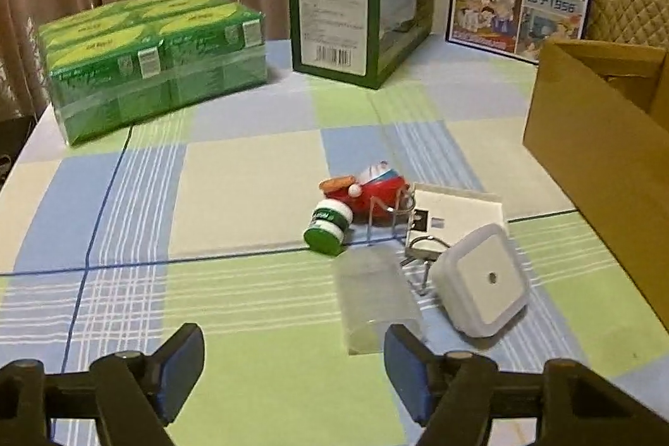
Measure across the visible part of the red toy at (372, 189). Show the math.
Actual size ≈ 5.5 cm
Edge pixels: (339, 200), (404, 179)
Size in the image = √((404 − 339)² + (200 − 179)²) = 68 px
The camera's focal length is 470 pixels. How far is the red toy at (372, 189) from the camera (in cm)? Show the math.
Depth = focal length × actual size ÷ size in the image = 470 × 5.5 ÷ 68 = 38.0 cm
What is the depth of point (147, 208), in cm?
41.8
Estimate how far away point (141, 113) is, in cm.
52.2
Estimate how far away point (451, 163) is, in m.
0.461
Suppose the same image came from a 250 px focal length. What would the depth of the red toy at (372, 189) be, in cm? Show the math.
Depth = focal length × actual size ÷ size in the image = 250 × 5.5 ÷ 68 = 20.2 cm
